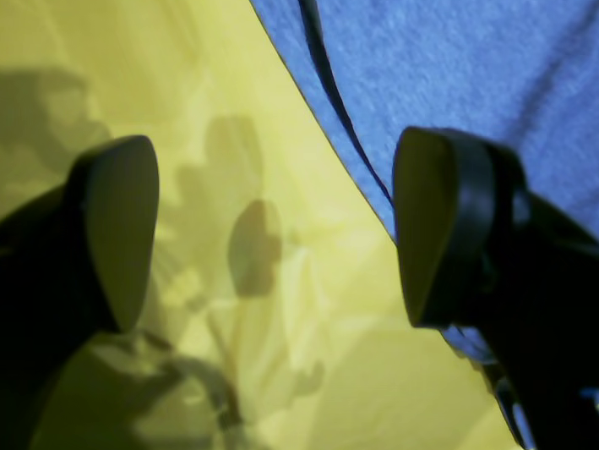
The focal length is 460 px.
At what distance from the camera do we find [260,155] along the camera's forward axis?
0.205m

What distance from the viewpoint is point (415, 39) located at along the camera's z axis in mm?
225

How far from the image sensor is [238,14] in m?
0.196

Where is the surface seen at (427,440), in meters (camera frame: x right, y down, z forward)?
(0.066, 0.111, 0.244)

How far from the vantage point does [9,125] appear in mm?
174

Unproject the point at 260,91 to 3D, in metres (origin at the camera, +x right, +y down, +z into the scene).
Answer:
(-0.018, -0.060, 0.203)

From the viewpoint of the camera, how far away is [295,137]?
0.209 m

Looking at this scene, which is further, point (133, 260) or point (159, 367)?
point (159, 367)

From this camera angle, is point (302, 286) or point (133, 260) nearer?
point (133, 260)

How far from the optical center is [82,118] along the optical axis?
0.181 m

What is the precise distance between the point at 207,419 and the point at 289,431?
0.040 metres

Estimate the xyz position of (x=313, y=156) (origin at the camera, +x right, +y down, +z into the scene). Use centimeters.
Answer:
(0.7, -3.2, 21.3)

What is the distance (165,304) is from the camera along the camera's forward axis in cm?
19.7

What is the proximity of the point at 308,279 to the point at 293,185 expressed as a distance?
0.044m

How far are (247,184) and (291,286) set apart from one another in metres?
0.051

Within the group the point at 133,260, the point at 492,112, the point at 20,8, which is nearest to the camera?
the point at 133,260

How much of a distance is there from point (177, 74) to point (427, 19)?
127 millimetres

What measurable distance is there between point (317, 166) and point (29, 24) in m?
0.131

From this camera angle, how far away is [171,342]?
0.201 meters

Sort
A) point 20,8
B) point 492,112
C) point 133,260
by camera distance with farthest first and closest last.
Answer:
1. point 492,112
2. point 20,8
3. point 133,260

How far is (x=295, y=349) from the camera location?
0.716 ft
